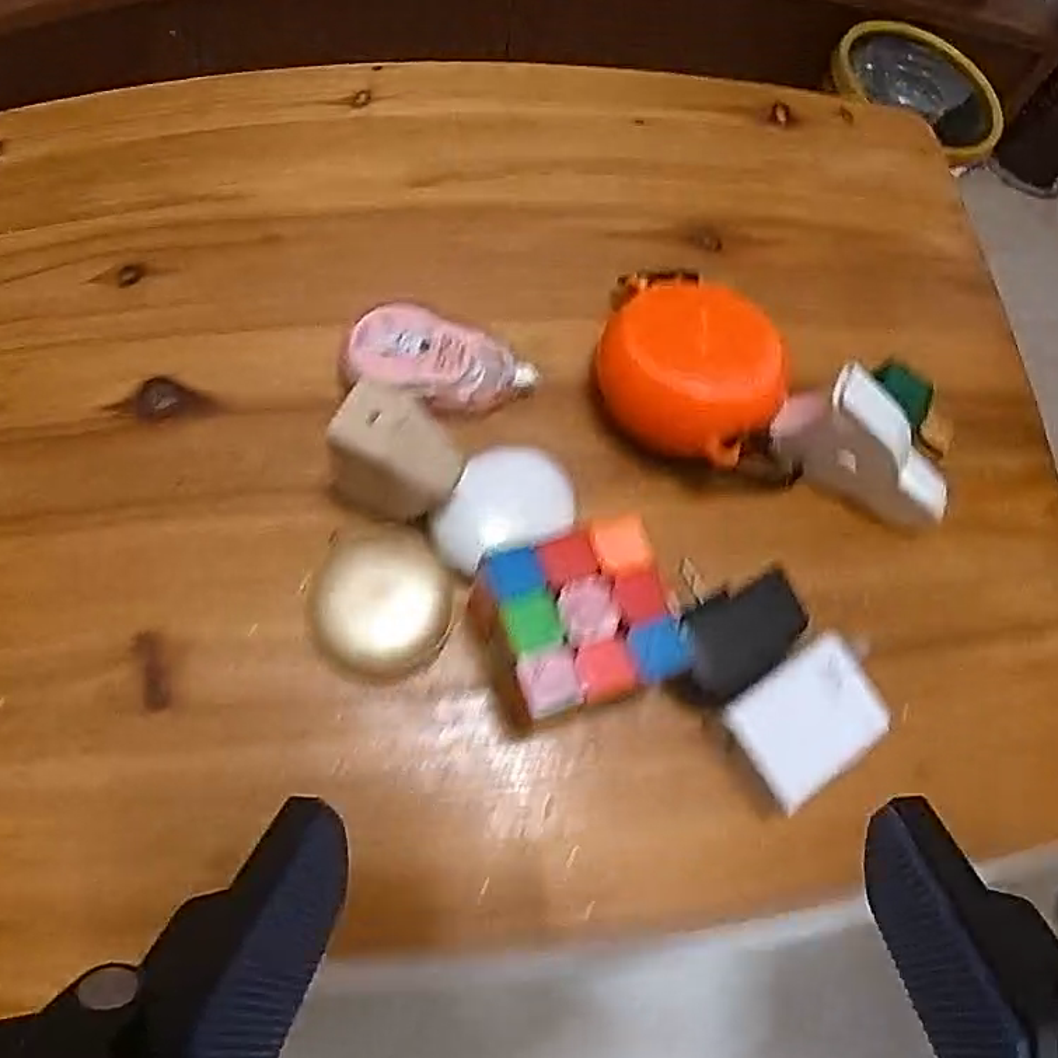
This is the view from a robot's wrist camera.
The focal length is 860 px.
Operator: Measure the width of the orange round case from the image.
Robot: 0.074 m.
